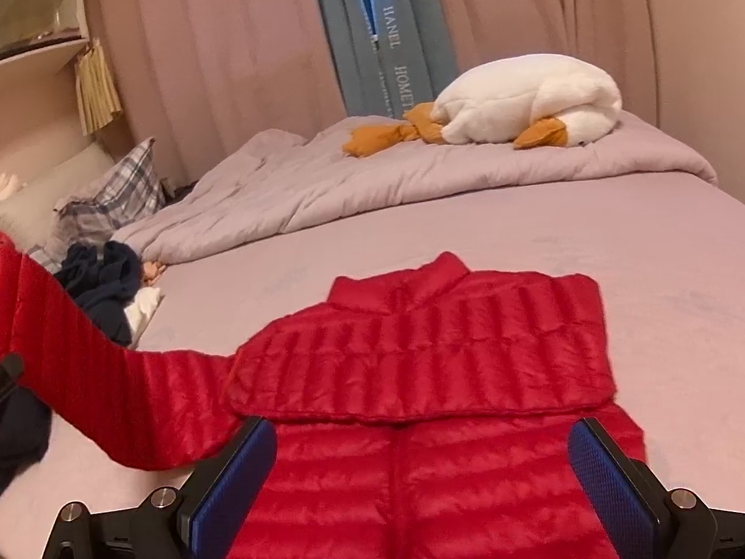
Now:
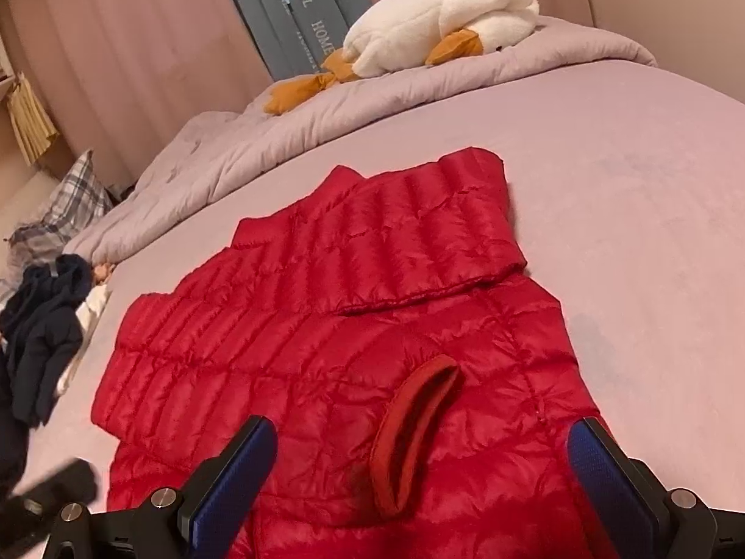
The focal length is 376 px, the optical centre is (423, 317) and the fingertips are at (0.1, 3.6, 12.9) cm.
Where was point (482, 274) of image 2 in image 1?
[589, 402]
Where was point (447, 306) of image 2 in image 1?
[558, 422]
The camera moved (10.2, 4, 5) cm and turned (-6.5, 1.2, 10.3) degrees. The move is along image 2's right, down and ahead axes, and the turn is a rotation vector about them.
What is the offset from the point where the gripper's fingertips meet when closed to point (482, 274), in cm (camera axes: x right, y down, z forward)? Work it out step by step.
Same point in image 1: (589, 402)
Lens distortion: too large to triangulate
Depth ~ 24.5 cm
Right of the camera = (x - centre x) * depth / focal length = (482 - 423) * 24.5 / 376 = 3.8 cm
Down from the camera = (y - centre y) * depth / focal length = (274 - 317) * 24.5 / 376 = -2.8 cm
From the fingertips = (right, down, depth) - fingertips = (3.8, -2.8, 24.5) - (0.1, 3.6, 12.9) = (3.7, -6.4, 11.6) cm
Would the fingertips close on that exact spot? no
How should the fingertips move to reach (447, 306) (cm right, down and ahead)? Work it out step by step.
Same point in image 1: (558, 422)
Lens distortion: too large to triangulate
Depth ~ 24.3 cm
Right of the camera = (x - centre x) * depth / focal length = (447 - 423) * 24.3 / 376 = 1.6 cm
Down from the camera = (y - centre y) * depth / focal length = (306 - 317) * 24.3 / 376 = -0.7 cm
From the fingertips = (right, down, depth) - fingertips = (1.6, -0.7, 24.3) - (0.1, 3.6, 12.9) = (1.5, -4.3, 11.4) cm
Would the fingertips close on that exact spot? no
